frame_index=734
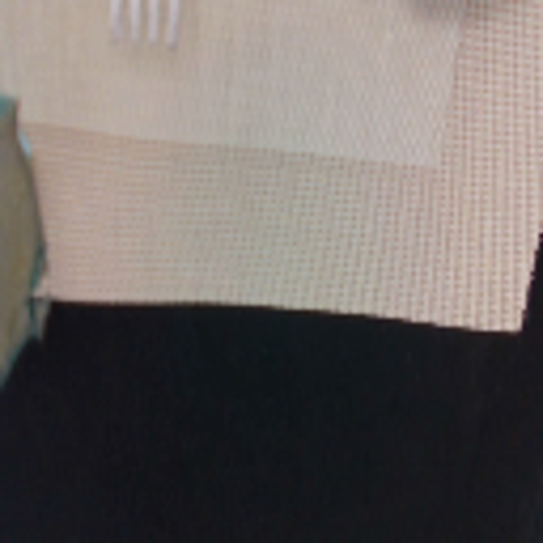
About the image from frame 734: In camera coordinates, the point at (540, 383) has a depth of 7.4 inches.
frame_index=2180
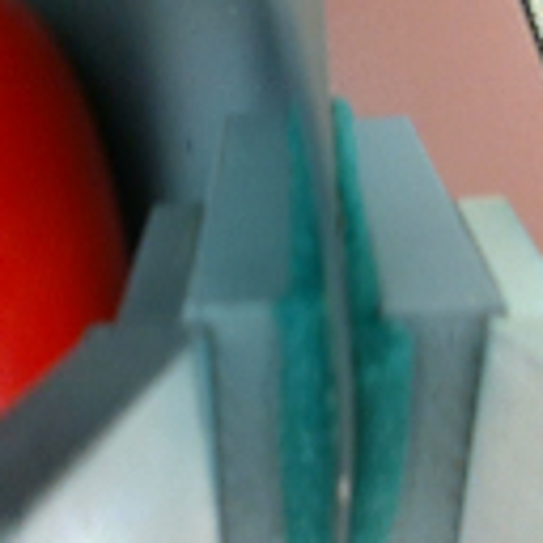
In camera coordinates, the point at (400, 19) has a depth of 7.7 inches.
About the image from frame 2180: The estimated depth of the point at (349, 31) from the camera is 7.7 inches.
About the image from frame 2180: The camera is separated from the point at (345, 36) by 7.8 inches.
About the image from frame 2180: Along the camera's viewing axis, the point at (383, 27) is 7.8 inches out.
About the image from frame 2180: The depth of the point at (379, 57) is 7.9 inches.
